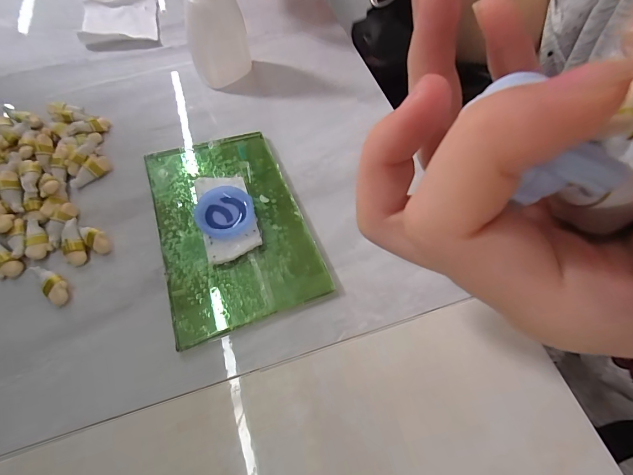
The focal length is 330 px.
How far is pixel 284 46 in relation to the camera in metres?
0.236

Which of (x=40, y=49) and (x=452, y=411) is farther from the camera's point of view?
(x=40, y=49)

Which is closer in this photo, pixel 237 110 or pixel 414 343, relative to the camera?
pixel 414 343

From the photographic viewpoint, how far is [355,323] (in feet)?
0.471

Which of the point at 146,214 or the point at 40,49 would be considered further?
the point at 40,49

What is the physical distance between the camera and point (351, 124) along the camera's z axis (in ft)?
0.657

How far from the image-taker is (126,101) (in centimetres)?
20.4

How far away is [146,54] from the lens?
0.225 metres

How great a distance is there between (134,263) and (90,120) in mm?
92

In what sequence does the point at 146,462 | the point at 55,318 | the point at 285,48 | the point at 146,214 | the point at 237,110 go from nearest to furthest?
the point at 146,462, the point at 55,318, the point at 146,214, the point at 237,110, the point at 285,48

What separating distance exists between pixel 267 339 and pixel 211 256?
0.044 metres

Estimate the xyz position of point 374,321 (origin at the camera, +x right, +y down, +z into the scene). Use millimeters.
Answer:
(25, 37, 144)

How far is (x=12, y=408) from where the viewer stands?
0.124m

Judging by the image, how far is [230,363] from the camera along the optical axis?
0.134 meters

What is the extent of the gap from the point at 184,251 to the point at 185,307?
0.087 ft

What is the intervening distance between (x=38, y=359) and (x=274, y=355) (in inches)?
3.67

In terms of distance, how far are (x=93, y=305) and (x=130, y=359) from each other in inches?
1.17

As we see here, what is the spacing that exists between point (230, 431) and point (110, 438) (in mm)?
43

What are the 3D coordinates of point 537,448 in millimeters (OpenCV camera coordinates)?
(81, 77, 122)

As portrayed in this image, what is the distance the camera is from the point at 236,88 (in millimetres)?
214

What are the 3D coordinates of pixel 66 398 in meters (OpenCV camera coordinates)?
(-0.095, 0.061, 0.126)

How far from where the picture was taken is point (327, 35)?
0.245 meters

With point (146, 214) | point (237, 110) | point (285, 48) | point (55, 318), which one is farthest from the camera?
point (285, 48)
